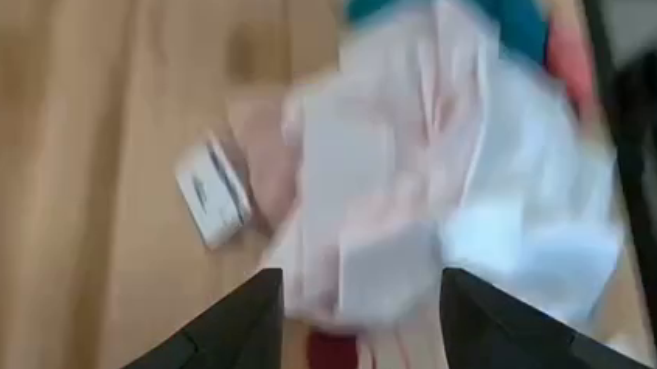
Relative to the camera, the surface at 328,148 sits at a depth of 0.26 m.
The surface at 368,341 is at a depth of 0.27 m.
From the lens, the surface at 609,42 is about 0.38 m away.
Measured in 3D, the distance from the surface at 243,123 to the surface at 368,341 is 0.14 m.
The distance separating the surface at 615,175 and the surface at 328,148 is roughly 0.21 m.
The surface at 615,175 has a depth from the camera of 0.34 m.
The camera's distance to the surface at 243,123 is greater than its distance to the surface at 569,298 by 0.04 m.
